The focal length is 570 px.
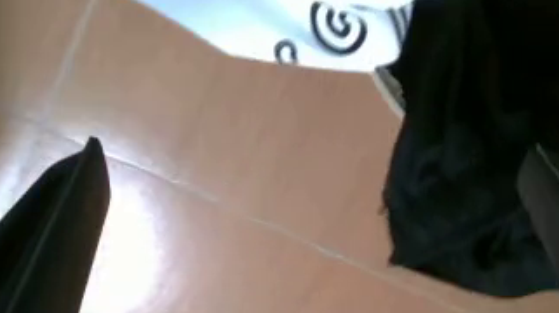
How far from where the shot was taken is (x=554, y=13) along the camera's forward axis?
1.364ft

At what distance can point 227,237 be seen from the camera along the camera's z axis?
74.4 centimetres

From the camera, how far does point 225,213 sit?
729 millimetres

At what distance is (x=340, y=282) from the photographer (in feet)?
2.620

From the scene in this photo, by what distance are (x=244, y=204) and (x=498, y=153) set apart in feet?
1.428

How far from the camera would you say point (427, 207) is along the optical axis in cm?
34.4

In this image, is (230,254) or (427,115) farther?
(230,254)

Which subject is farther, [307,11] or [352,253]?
[352,253]

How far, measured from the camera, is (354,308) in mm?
821

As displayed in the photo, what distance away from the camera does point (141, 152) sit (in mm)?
680

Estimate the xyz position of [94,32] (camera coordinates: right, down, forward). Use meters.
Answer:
(-0.199, -0.134, 0.619)

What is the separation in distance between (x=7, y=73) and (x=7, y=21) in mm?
57

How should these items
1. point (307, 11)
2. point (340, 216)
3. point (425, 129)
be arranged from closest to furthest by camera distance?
point (307, 11), point (425, 129), point (340, 216)

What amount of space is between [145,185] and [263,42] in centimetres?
44.9

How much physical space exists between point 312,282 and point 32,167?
0.398 metres

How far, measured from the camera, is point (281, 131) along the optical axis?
69.1 cm

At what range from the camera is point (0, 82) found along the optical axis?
2.060 feet

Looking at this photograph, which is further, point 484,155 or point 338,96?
point 338,96

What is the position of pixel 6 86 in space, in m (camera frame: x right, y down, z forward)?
(-0.304, -0.078, 0.630)

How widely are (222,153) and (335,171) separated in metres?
0.145

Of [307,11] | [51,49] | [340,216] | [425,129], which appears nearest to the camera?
[307,11]

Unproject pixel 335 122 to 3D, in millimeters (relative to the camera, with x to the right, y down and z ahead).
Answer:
(69, -40, 696)

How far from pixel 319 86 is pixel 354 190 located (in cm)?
15.1
